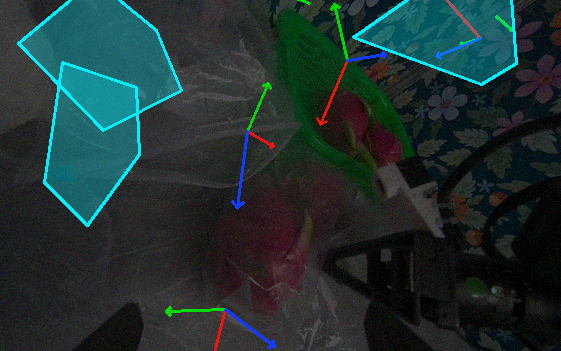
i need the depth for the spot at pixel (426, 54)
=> 71.0cm.
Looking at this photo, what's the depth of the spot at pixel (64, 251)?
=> 15.7cm.
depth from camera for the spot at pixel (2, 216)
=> 14.2cm.
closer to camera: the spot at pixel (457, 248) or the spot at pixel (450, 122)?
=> The spot at pixel (457, 248).
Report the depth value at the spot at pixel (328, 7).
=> 48.9cm.
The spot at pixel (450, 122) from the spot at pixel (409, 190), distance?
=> 59.5cm.
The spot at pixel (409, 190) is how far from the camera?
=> 24.0cm.
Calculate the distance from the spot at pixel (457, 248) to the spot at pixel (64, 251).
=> 32.4cm.
